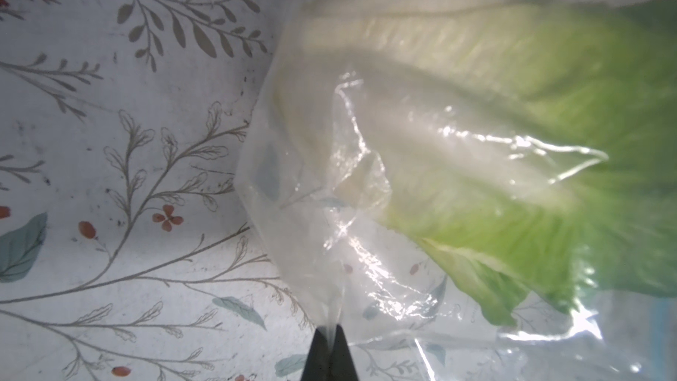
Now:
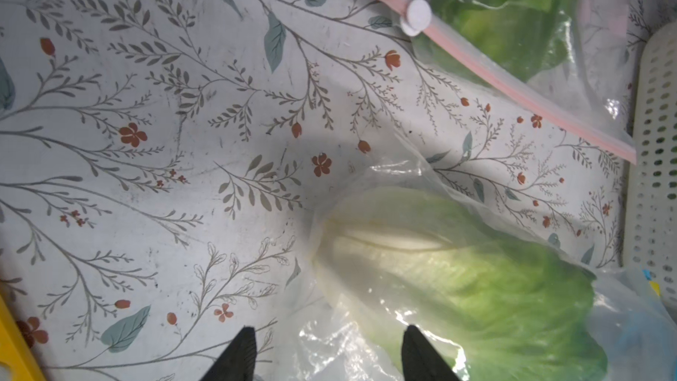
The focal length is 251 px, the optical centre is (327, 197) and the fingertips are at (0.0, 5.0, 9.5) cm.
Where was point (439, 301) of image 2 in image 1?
[512, 112]
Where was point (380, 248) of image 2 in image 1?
[395, 19]
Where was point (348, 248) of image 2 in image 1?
[332, 38]
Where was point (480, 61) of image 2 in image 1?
out of view
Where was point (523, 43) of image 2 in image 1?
out of view
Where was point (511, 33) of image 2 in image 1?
out of view
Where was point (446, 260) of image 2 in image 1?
[522, 28]
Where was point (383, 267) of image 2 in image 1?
[404, 60]
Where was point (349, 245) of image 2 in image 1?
[333, 31]
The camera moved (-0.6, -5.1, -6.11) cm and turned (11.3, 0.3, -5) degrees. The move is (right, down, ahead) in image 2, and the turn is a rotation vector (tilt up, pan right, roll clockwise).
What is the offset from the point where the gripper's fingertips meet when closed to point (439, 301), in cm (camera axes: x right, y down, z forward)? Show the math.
Match in image 1: (512, 112)
Lens distortion: small, but non-square pixels can throw off triangulation
Depth by eye ~ 13.1 cm
Right of the camera ~ 5.9 cm
Down from the camera ~ 5.1 cm
From the fingertips = (right, down, depth) - fingertips = (5.9, 5.1, 13.1) - (0.0, 5.0, 9.5) = (5.9, 0.1, 3.6) cm
Would closing now pinch that exact spot? no
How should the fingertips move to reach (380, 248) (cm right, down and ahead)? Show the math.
Match in image 1: (395, 19)
Lens distortion: small
With the camera's turn undone = (395, 19) rotated by (-11.3, -0.3, 5) degrees = (398, 91)
Shift in y = 91 - 248 = -157 px
Pixels from centre = 91 - 197 = -106 px
Depth = (focal length * move down - pixels from centre * move ahead) / shift = (251 * (-5.1) - (-106) * (-6.11)) / (-157) = (-1280.1 - 647.66) / (-157) = -1927.76 / (-157) = 12.3 cm
Right of the camera = (x - centre x) * depth / focal length = (380 - 327) * 12.3 / 251 = 2.6 cm
Down from the camera = (y - centre y) * depth / focal length = (248 - 197) * 12.3 / 251 = 2.5 cm
From the fingertips = (right, down, depth) - fingertips = (2.6, 2.5, 12.3) - (0.0, 5.0, 9.5) = (2.6, -2.5, 2.8) cm
Would closing now pinch that exact spot? no
